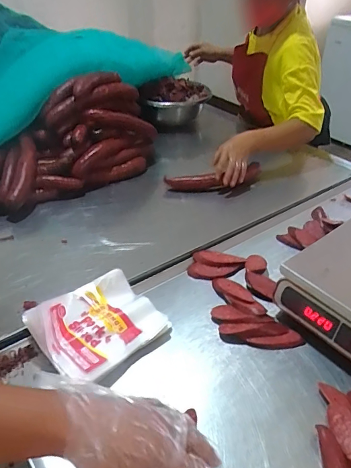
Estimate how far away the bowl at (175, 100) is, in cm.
143.7
